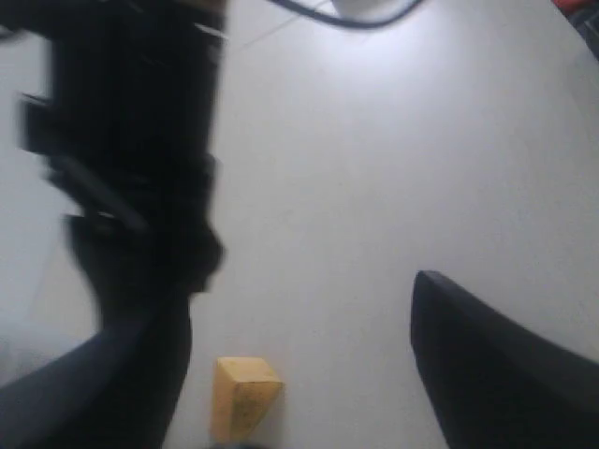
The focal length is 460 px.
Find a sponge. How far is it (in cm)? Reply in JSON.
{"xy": [241, 397], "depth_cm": 34.3}
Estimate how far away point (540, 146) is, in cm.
38.0
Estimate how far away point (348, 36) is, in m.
0.623
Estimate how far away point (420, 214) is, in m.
0.400
